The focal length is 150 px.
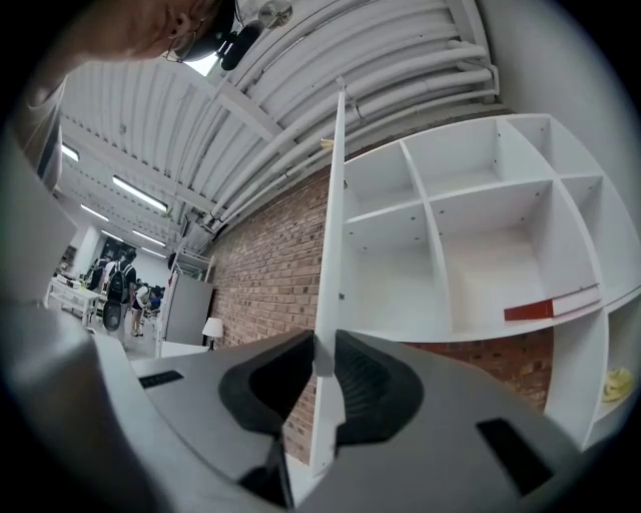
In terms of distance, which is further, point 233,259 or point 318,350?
point 233,259

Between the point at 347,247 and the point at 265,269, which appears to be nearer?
the point at 347,247

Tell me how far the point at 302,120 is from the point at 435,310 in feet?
4.348

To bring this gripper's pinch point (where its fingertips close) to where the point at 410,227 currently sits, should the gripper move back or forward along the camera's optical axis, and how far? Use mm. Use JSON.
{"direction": "forward", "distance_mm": 325}

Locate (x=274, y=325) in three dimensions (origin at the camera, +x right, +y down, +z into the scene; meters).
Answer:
(-0.326, 0.449, 0.931)

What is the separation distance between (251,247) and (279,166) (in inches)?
34.33

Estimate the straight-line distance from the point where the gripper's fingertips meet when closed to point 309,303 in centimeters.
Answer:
75.1

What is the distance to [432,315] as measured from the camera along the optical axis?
16.42 inches

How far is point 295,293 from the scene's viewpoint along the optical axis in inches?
36.06

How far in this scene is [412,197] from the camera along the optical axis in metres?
0.589

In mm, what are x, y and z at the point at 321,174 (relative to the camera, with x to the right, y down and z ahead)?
(-26, -734, 1243)

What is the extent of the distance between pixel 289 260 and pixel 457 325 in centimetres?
98.6

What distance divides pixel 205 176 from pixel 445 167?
9.057ft

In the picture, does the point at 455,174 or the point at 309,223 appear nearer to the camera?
the point at 455,174

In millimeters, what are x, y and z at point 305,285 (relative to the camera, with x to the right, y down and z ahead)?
(-107, 164, 890)

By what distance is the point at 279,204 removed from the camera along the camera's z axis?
1500mm

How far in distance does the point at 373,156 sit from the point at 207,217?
266.4 cm

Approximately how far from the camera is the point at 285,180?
1.413 meters

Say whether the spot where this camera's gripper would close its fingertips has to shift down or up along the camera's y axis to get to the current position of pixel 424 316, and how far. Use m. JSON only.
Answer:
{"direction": "down", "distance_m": 0.142}

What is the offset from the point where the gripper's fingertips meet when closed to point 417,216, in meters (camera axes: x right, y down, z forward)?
(0.270, -0.168, 0.275)

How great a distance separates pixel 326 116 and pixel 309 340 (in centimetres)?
164.1

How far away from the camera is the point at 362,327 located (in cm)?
54.3

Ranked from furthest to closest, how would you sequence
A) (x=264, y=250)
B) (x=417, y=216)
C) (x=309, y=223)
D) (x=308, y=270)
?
(x=264, y=250) > (x=309, y=223) > (x=308, y=270) > (x=417, y=216)

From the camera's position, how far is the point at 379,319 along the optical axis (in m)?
0.520

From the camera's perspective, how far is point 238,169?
5.531 feet

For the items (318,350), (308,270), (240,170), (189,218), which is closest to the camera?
(318,350)

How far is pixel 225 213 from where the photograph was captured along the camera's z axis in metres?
1.951
